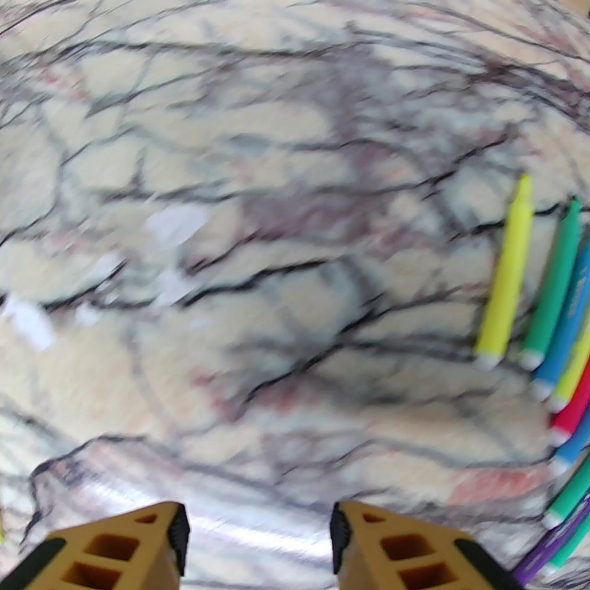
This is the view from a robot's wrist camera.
Q1. To set a cup down right next to the blue pen at <550, 369>, which side of the image should it go on, left or right?
A1. Right.

Q2. To move the green pen at <553, 291> farther from the frame's centre, would a left or right pan of the camera help?
A2. Left.

